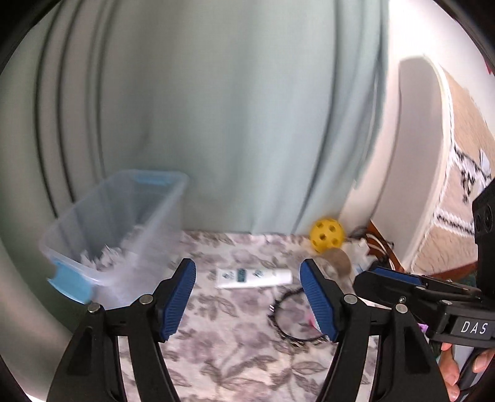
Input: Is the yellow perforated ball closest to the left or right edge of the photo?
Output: right
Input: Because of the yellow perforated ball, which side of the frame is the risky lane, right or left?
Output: right
